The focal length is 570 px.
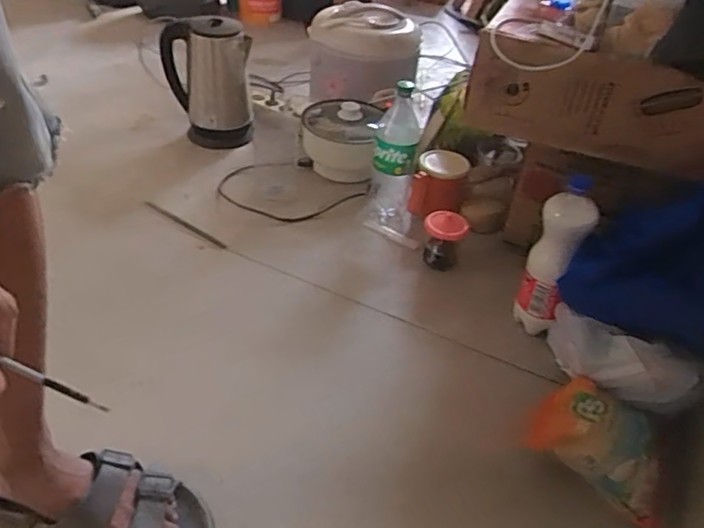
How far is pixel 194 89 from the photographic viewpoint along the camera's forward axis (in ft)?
4.19

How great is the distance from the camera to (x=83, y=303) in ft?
3.30

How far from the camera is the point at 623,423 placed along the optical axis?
0.71 m

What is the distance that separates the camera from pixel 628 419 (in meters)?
0.73

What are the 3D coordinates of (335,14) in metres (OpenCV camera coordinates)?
(-0.038, -0.571, 1.317)

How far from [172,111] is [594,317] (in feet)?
4.75

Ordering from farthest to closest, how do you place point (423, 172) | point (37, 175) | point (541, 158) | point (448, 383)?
1. point (423, 172)
2. point (541, 158)
3. point (448, 383)
4. point (37, 175)

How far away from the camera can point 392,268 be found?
3.453 ft

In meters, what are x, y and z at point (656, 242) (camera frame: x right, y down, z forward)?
(0.437, -0.032, 0.824)

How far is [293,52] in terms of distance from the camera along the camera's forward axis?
193.0 centimetres

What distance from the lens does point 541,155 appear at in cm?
96.2

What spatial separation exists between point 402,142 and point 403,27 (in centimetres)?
44.2

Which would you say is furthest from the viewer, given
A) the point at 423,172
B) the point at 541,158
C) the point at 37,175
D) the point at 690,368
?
the point at 423,172

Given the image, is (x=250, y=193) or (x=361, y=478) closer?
(x=361, y=478)

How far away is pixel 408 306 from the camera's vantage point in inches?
38.44

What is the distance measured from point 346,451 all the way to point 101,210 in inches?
26.71

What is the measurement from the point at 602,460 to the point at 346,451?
0.34 meters

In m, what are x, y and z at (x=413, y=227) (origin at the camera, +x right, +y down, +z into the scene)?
(0.125, -0.075, 1.178)

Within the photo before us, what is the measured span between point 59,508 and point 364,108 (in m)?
0.97

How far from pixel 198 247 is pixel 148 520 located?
0.54 meters

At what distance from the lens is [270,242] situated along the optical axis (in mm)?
1086

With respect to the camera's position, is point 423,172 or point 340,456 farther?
point 423,172

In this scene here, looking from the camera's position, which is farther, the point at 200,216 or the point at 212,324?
the point at 200,216
